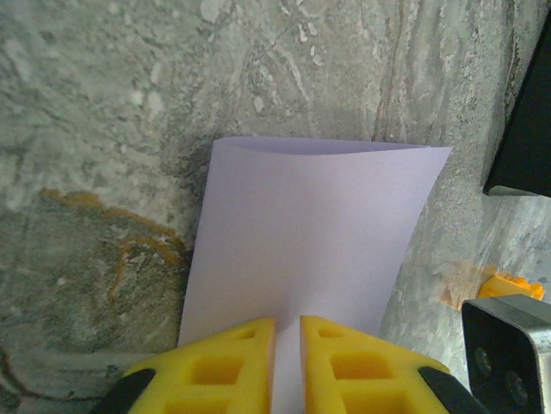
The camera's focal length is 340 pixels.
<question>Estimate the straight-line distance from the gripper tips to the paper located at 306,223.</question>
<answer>It measures 32 mm.</answer>
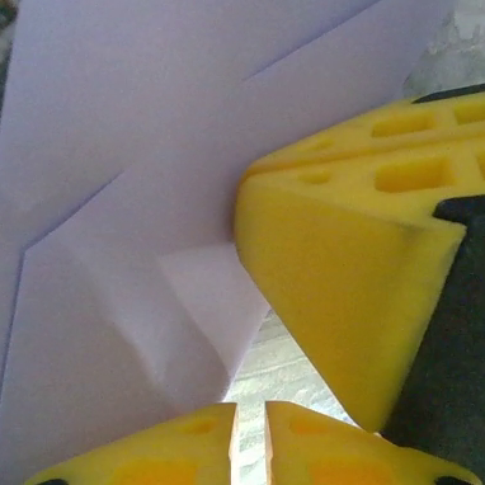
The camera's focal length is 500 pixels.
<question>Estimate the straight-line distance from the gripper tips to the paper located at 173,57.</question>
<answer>It measures 66 mm.</answer>
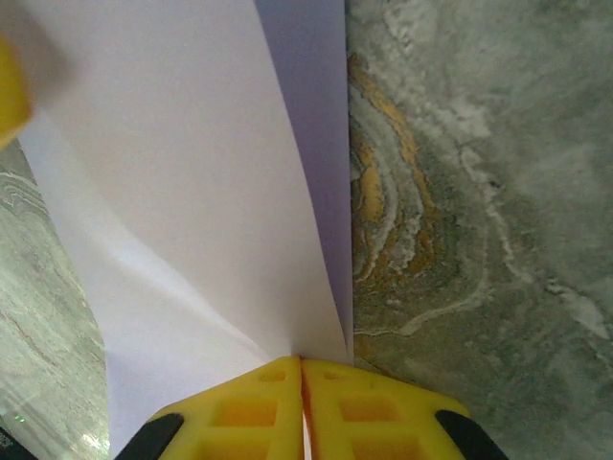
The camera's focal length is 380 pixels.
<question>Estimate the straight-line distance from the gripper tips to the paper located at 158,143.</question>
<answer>It measures 65 mm.</answer>
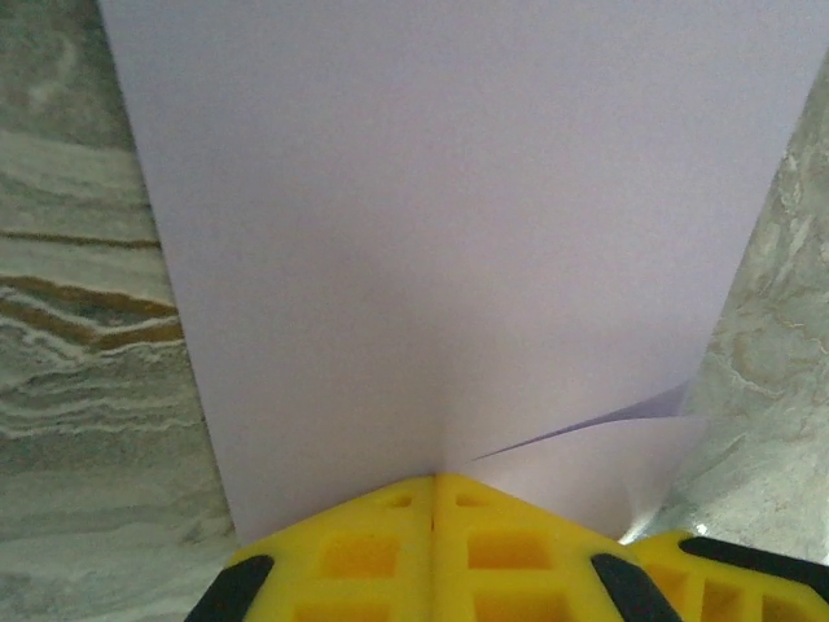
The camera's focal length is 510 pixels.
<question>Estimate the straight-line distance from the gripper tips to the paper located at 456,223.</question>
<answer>It measures 52 mm.</answer>
